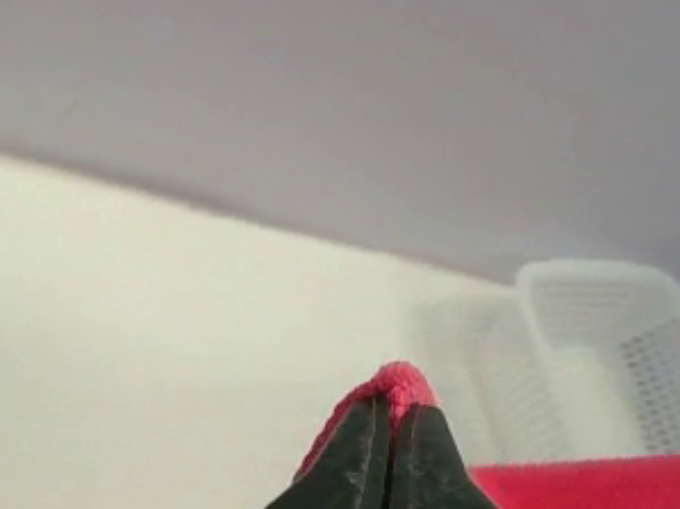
Question: Tell me the distance from the camera to pixel (360, 244). (Unit: cm)
Answer: Somewhere near 76.8cm.

Question: Give me the direct distance from pixel (465, 57) to pixel (360, 244). (Unit: cm)
Answer: About 23.4cm.

Question: Is pixel (358, 205) nearer the camera than pixel (37, 285), or is it the reverse?
Answer: Should be pixel (37, 285).

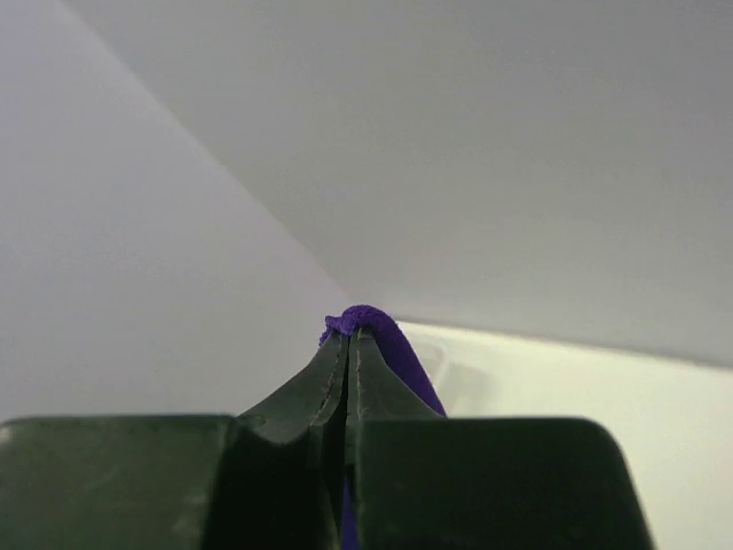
Question: Tell me the distance from the camera to pixel (369, 387). (Unit: cm)
Answer: Somewhere near 9.2cm.

Question: Give me the direct distance from pixel (132, 76) to pixel (157, 214). (Unit: cm)
Answer: About 20.8cm.

Question: Is pixel (660, 511) nearer the camera than pixel (621, 354), or is it the reverse?
Answer: Should be pixel (660, 511).

